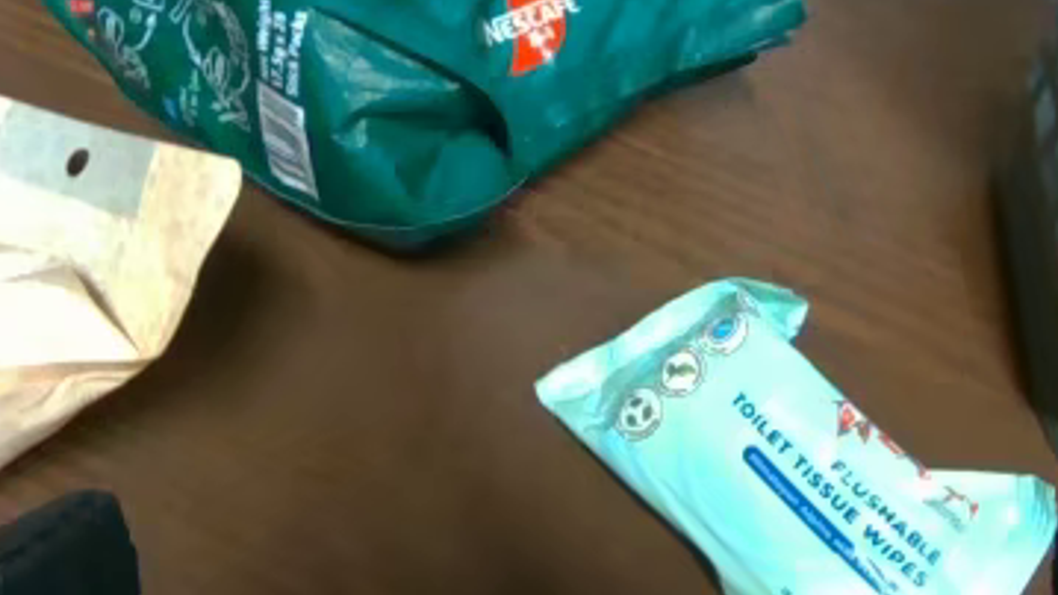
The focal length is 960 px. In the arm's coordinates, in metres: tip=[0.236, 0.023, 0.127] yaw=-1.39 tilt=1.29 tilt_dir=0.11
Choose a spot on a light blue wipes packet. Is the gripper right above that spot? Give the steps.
Light blue wipes packet: at (873, 549)
Where the gripper would land: below the image
Offset right in the image ≈ 0.094 m
Offset up in the image ≈ 0.062 m
Image right, in the arm's axes = (cos(yaw), sin(yaw)) = (cos(-1.39), sin(-1.39)) = (0.180, -0.984)
Image up, in the arm's axes = (-sin(yaw), cos(yaw)) = (0.984, 0.180)
Move = offset right × image right + offset up × image up = 0.094 × (0.180, -0.984) + 0.062 × (0.984, 0.180) = (0.078, -0.081) m
New position = tip + move = (0.236, 0.023) + (0.078, -0.081) = (0.314, -0.058) m
Distance to move = √(0.078² + (-0.081)²) = 0.112 m
Lined up (within 0.02 m)? 0.112 ≥ 0.02, so no
